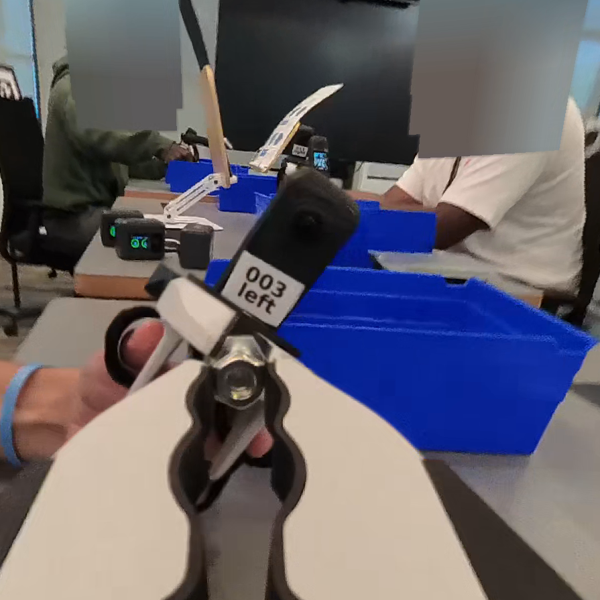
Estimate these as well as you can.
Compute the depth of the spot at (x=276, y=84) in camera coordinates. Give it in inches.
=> The spot at (x=276, y=84) sits about 155.2 inches away.
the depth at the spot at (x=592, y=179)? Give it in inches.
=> It's about 62.9 inches away.
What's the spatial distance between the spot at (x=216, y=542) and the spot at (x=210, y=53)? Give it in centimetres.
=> I get 505.0 centimetres.
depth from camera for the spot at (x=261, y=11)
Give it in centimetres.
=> It's 383.5 centimetres away.
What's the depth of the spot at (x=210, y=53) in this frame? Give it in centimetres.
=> I'd estimate 484.6 centimetres.
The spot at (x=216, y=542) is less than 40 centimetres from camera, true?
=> yes
